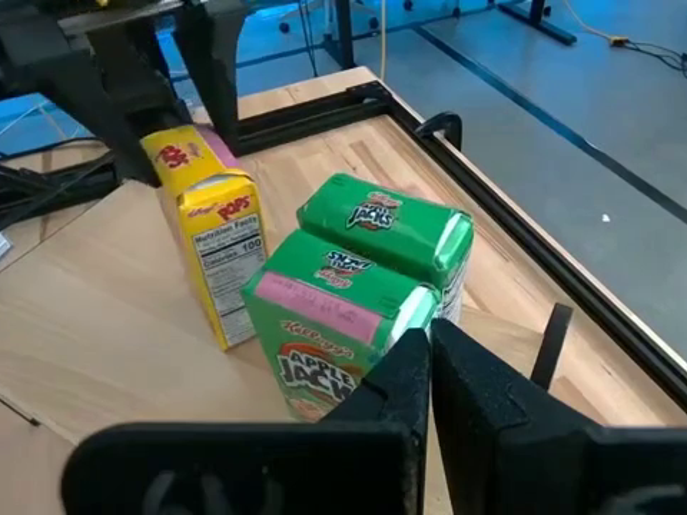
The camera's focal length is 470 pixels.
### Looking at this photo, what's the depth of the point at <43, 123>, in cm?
Around 240.8 centimetres.

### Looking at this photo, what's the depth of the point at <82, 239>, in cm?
Around 41.0 centimetres.

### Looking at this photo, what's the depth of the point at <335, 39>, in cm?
Around 301.5 centimetres.

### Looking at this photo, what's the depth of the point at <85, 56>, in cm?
Around 20.9 centimetres.

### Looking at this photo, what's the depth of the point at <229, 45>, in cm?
Around 25.4 centimetres.

